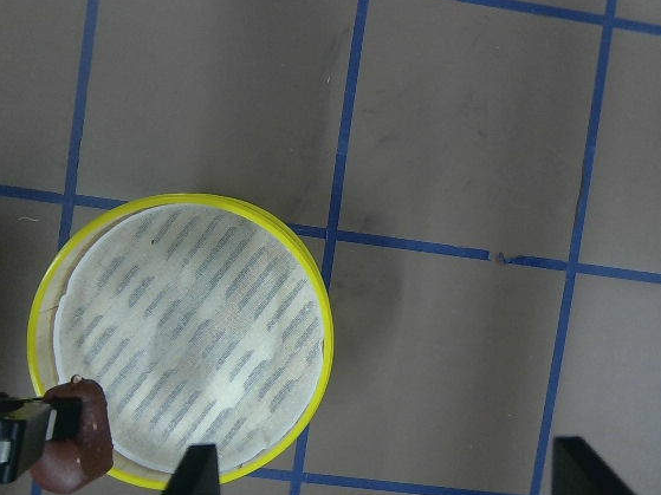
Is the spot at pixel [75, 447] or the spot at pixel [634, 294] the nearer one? spot at pixel [75, 447]
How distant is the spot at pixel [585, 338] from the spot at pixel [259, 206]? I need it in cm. 34.6
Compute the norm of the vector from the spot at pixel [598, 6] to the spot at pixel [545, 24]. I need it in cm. 5.5
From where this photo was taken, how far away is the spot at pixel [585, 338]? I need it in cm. 53.5
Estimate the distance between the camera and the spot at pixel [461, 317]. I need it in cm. 53.0
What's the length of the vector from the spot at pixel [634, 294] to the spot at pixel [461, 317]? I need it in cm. 17.5
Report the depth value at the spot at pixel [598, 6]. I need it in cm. 51.5
